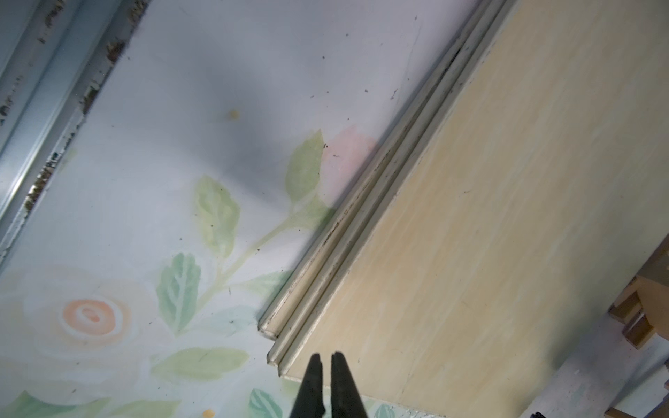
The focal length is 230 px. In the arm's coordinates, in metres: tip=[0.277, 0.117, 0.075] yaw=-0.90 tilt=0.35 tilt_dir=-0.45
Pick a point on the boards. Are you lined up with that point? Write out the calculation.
Boards: at (489, 217)
Where the gripper would land: (298, 279)
Offset right in the picture ≈ 0.138 m
Offset up in the picture ≈ 0.029 m
Picture right, in the arm's axes = (cos(yaw), sin(yaw)) = (cos(-0.90), sin(-0.90)) = (0.622, -0.783)
Picture up, in the arm's axes = (-sin(yaw), cos(yaw)) = (0.783, 0.622)
Move = offset right × picture right + offset up × picture up = 0.138 × (0.622, -0.783) + 0.029 × (0.783, 0.622) = (0.109, -0.090) m
New position = tip + move = (0.277, 0.117) + (0.109, -0.090) = (0.386, 0.027) m
Length of the move = √(0.109² + (-0.090)²) = 0.141 m
Lined up (within 0.02 m)? 0.141 ≥ 0.02, so no
